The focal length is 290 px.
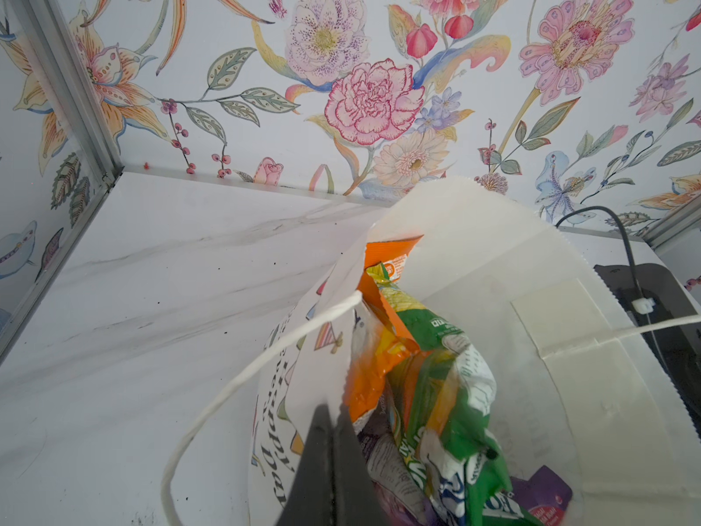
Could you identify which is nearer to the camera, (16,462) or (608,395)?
(608,395)

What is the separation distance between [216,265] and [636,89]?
2.371ft

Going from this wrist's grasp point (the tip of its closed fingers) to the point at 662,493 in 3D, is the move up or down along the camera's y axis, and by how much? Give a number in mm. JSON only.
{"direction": "down", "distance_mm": 61}

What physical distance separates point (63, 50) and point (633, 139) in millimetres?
933

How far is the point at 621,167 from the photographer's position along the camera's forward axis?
625 millimetres

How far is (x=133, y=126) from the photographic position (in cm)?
45.6

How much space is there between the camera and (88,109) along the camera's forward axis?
1.350 ft

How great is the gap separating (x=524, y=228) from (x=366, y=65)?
35.7 centimetres

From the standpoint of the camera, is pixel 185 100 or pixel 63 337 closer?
pixel 63 337

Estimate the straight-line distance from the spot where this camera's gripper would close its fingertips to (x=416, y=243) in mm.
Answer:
140

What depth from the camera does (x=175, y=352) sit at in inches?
13.30

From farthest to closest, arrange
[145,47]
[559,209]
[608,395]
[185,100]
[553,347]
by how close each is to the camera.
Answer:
[559,209], [185,100], [145,47], [553,347], [608,395]

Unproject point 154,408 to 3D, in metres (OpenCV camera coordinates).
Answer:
(-0.209, 0.144, 0.302)

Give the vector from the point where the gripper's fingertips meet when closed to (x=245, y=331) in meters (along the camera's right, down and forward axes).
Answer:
(-0.130, 0.033, 0.277)

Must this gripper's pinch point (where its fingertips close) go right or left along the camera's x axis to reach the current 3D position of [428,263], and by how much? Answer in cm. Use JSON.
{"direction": "right", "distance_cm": 6.5}

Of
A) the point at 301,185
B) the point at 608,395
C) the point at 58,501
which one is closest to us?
the point at 608,395

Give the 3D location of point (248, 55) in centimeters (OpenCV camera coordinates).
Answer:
(-14.6, -27.6, 40.5)

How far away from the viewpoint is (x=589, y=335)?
7.74 inches

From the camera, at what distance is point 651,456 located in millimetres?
169

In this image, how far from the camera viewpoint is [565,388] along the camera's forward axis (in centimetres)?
20.4

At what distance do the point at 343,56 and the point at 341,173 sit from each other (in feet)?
0.604

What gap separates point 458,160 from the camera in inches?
22.45

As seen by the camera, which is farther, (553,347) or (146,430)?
(146,430)

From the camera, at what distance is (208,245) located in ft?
1.417

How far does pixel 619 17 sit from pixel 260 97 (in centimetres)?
52.1

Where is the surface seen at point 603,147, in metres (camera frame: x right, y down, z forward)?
(0.479, -0.205, 0.586)

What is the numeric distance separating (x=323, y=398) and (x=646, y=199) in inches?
35.92
